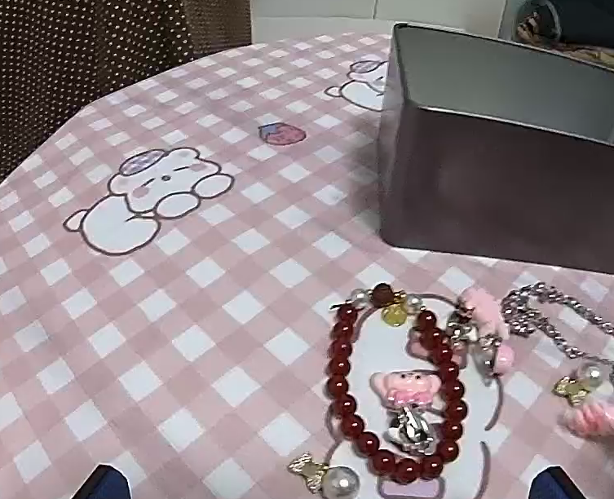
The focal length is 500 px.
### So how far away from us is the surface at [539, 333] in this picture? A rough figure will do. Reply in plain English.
Looking through the camera, the surface at [539, 333] is about 18 centimetres away.

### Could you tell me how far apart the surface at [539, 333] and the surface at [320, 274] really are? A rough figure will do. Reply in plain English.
The vector from the surface at [539, 333] to the surface at [320, 274] has a length of 9 centimetres.

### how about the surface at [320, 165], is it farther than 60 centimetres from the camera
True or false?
false

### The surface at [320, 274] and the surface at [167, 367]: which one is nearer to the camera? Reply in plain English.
Of the surface at [320, 274] and the surface at [167, 367], the camera is closer to the surface at [167, 367].

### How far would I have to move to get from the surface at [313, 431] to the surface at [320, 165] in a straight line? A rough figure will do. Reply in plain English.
The vector from the surface at [313, 431] to the surface at [320, 165] has a length of 14 centimetres.

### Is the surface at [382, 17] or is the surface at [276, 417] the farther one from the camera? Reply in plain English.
Ranking the surface at [382, 17] and the surface at [276, 417] by depth, the farther comes out as the surface at [382, 17].

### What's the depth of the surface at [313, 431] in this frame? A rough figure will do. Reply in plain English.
The estimated depth of the surface at [313, 431] from the camera is 15 centimetres.

